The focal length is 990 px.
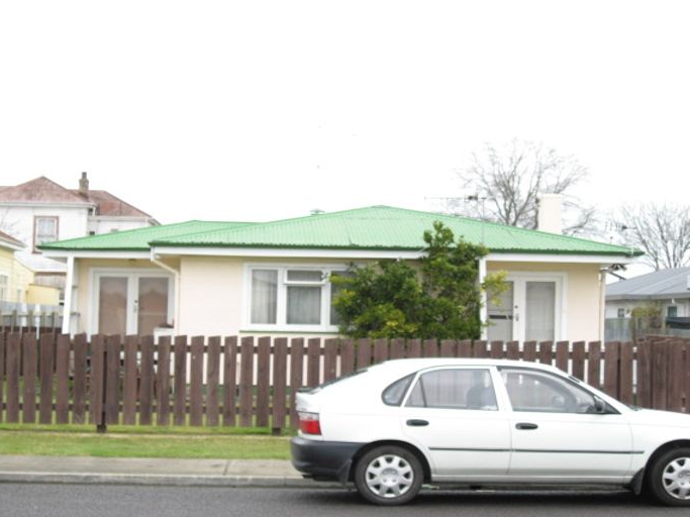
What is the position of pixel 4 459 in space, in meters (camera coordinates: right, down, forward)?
(-3.91, 2.31, 11.37)

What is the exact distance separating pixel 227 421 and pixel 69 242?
751 cm

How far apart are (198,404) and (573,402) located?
5.92 m

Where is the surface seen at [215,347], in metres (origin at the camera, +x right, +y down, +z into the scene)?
(-1.79, 1.24, 13.78)

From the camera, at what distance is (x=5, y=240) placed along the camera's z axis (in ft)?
115

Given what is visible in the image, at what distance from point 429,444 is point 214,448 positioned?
4.08 m

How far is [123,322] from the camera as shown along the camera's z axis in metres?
20.5

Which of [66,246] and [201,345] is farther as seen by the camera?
[66,246]

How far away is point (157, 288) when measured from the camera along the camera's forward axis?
2057cm

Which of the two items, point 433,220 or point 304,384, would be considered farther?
point 433,220

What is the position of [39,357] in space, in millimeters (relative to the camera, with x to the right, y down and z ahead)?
(-4229, 1380, 13745)

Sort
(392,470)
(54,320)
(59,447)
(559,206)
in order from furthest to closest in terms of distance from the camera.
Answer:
(54,320), (559,206), (59,447), (392,470)

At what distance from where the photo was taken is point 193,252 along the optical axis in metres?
17.6

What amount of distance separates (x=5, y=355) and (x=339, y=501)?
618 centimetres

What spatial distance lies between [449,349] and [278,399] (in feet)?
8.03

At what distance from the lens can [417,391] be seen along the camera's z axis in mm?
9500

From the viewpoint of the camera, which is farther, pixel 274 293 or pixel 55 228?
pixel 55 228

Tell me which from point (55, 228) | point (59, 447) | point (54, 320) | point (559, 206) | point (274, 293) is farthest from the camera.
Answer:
point (55, 228)

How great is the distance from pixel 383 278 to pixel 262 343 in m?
4.04

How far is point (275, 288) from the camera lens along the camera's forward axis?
18144mm

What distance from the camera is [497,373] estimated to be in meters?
9.65

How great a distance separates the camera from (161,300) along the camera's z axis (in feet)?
67.4

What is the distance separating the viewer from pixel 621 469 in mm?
9396
